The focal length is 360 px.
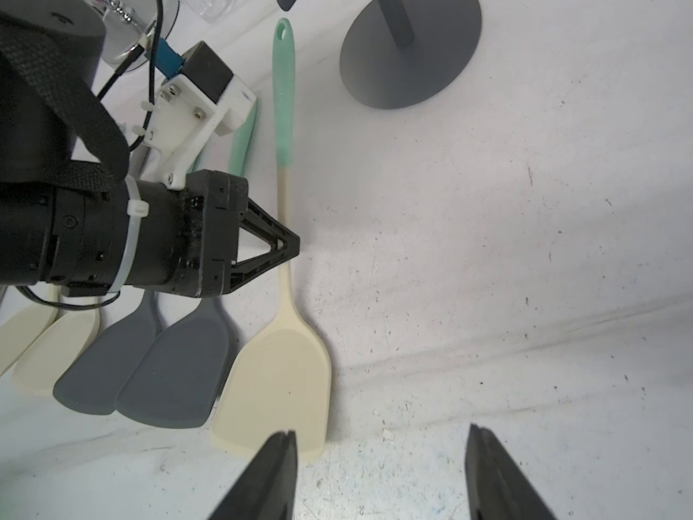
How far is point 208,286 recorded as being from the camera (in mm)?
212

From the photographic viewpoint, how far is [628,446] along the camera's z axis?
19.0cm

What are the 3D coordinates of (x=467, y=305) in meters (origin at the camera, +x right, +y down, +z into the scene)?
(0.087, 0.030, 0.250)

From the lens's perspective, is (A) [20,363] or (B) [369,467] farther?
(A) [20,363]

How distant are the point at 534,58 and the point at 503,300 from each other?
0.606ft

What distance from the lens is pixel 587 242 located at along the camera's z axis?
223mm

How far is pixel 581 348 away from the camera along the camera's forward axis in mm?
211

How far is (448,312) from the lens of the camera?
0.837ft

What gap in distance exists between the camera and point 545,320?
0.225 m

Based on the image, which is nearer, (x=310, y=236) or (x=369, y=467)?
(x=369, y=467)

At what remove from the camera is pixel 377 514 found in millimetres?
245

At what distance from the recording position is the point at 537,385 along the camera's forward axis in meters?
0.218

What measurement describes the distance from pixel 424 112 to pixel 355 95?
7.7 cm

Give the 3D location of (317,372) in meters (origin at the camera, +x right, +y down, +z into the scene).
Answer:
(-0.021, 0.081, 0.286)

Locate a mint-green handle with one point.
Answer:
(284, 106)

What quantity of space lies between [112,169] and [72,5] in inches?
2.55

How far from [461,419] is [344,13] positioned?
388 millimetres
